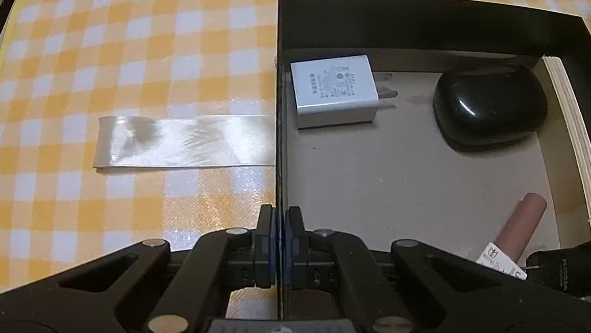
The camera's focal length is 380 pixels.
[request] The yellow checked cloth at pixel (155, 16) remains still. In the picture, must the white charger travel down or up to get to it?
[reply] up
[request] Going by the photo, to move the white charger to where the yellow checked cloth at pixel (155, 16) is, would you go right or left?
[reply] left
[request] Check this for me: is the white charger wider than 90 millimeters? Answer yes or no.
[reply] no
